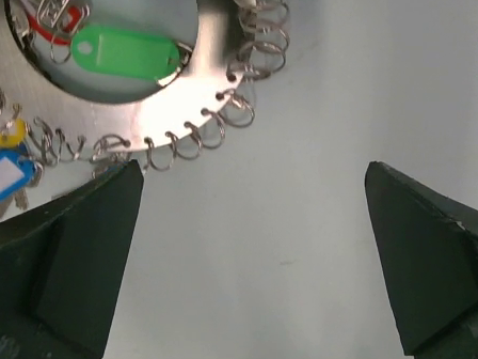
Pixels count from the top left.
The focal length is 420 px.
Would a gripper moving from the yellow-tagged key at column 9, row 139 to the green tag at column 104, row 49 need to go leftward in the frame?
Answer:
No
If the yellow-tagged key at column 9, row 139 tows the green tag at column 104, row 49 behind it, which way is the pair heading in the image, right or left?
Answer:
Left
